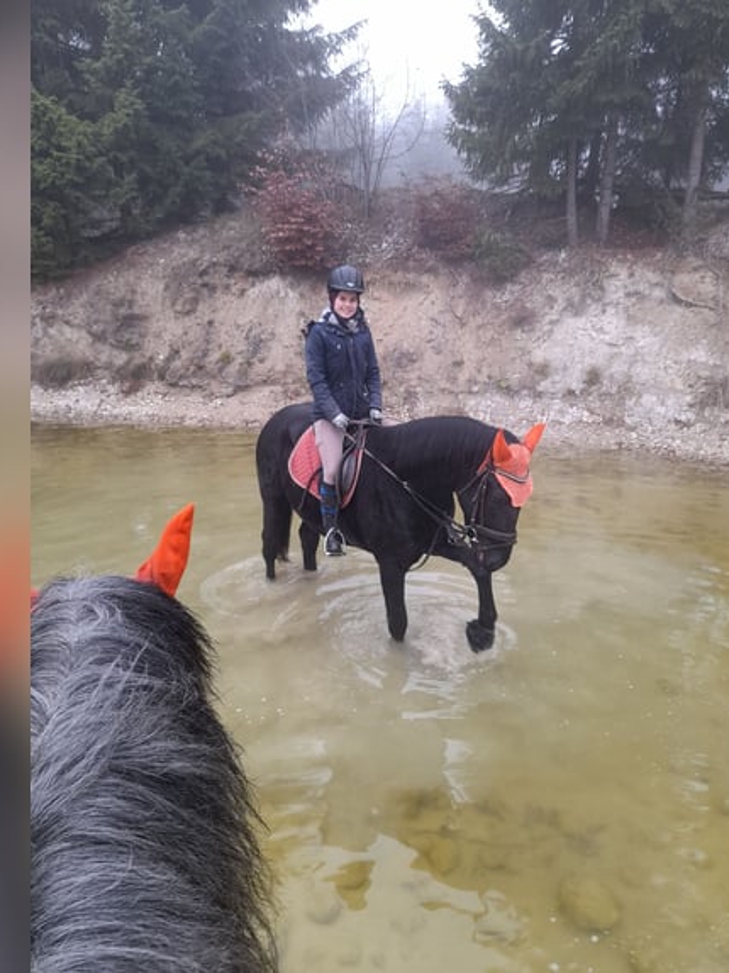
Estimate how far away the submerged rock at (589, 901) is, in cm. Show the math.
Opposite edges: (558, 905), (619, 905)
Physical span ≈ 19.1 cm
Span in the image = 619 − 558 = 61 px
Focal length ≈ 670 px
Distance = focal length × physical span ÷ span in the image = 670 × 19.1 ÷ 61 = 209.8 cm
